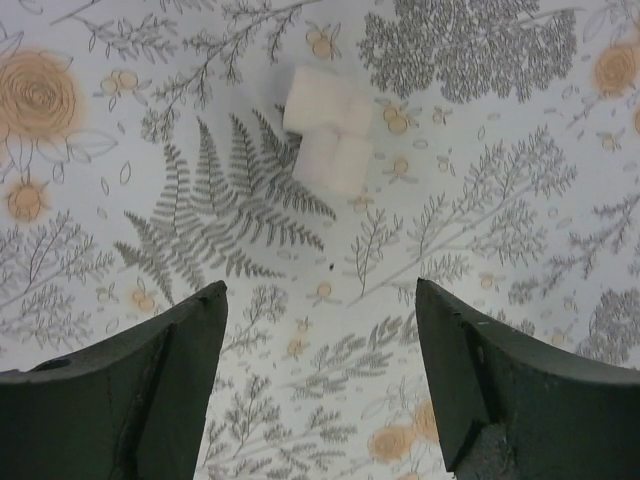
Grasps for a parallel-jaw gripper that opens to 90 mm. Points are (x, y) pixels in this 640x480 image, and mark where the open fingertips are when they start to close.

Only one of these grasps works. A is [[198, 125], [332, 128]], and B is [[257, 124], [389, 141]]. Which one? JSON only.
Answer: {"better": "B", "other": "finger_hits_object"}

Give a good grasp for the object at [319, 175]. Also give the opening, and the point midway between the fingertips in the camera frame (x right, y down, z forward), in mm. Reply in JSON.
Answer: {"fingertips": [[287, 57], [360, 206]], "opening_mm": 90, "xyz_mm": [0, -59, 218]}

